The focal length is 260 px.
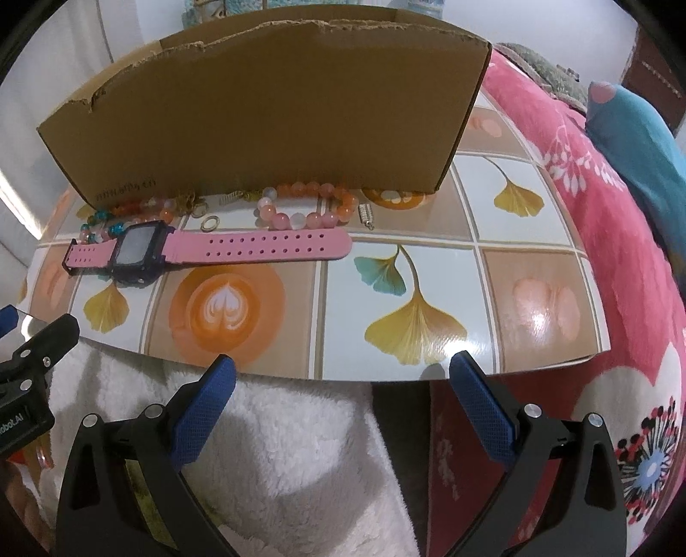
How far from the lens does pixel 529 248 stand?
0.137 meters

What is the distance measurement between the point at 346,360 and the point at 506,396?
0.221 feet

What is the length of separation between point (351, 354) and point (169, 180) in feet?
0.504

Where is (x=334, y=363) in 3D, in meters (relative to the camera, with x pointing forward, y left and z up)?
(0.110, 0.002, -0.035)

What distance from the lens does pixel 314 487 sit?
0.107 meters

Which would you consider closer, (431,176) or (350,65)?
(350,65)

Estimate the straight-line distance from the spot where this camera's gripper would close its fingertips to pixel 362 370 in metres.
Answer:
0.022

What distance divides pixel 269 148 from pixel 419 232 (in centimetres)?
9.6

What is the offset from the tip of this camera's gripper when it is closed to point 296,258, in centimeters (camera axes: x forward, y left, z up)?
(0.1, 2.3, 4.9)

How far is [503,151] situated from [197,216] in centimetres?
24.7

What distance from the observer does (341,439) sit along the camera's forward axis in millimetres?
123

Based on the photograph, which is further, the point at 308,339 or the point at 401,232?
the point at 401,232

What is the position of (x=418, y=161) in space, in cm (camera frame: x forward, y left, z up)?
(13.5, -4.5, 7.0)

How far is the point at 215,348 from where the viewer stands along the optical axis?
0.362 ft

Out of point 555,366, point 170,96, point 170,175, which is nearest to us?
point 170,96

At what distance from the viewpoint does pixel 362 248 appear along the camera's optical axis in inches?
5.35

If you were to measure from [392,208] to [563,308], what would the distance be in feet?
0.414

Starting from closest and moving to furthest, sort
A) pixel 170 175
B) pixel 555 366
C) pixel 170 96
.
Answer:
pixel 170 96, pixel 555 366, pixel 170 175

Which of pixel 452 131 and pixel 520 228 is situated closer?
pixel 452 131

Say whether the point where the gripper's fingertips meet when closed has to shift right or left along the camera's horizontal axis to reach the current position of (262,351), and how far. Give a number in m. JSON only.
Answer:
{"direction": "left", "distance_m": 0.036}

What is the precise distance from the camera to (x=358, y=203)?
0.146m

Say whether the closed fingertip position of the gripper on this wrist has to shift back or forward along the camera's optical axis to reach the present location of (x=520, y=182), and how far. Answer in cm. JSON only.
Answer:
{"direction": "forward", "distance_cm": 3.1}

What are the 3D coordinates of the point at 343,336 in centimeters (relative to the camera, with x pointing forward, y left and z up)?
(11.5, -0.1, -2.4)

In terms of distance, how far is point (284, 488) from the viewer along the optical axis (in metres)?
0.104

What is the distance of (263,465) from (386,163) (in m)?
0.178

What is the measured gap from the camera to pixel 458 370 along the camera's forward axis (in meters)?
0.100

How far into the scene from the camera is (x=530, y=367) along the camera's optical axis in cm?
10.7
